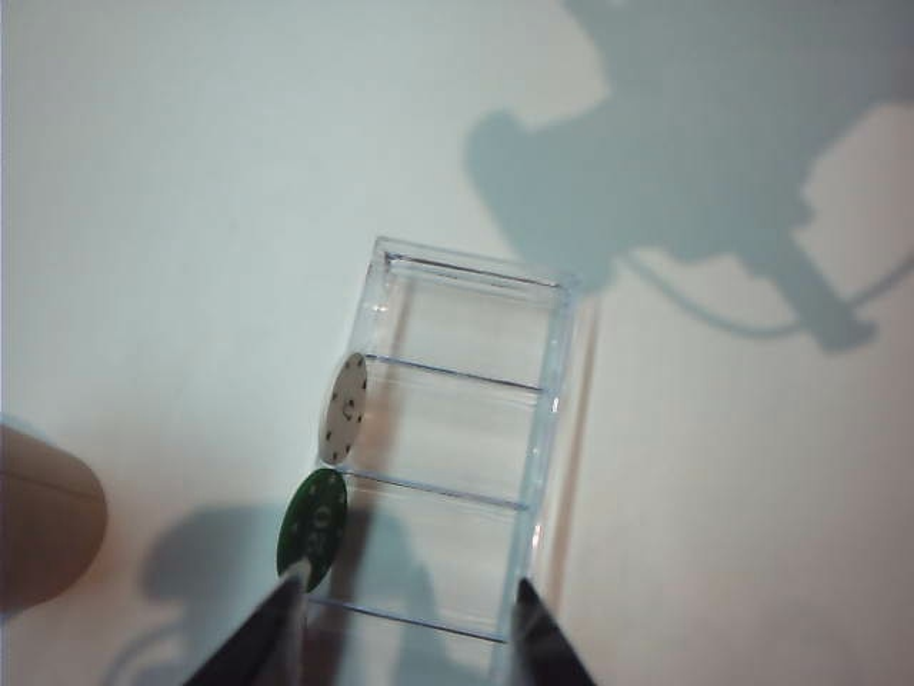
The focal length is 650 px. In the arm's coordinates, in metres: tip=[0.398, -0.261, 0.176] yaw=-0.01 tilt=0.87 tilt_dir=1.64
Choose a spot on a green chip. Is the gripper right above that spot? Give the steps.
Green chip: pixel (312, 528)
Spot straight below the gripper: (474, 595)
Gap right in the image ~ -0.048 m
Gap up in the image ~ 0.019 m
Image right, in the arm's axes = (cos(yaw), sin(yaw)) = (cos(-0.01), sin(-0.01)) = (1.000, -0.010)
Image up, in the arm's axes = (-sin(yaw), cos(yaw)) = (0.010, 1.000)
Move = gap right * image right + gap up * image up = -0.048 * (1.000, -0.010) + 0.019 * (0.010, 1.000) = (-0.048, 0.019) m
Goal = tip + move = (0.398, -0.261) + (-0.048, 0.019) = (0.350, -0.242) m
Length of the move = sqrt((-0.048)**2 + 0.019**2) = 0.052 m
Lined up (within 0.02 m)? 0.052 >= 0.02, so no
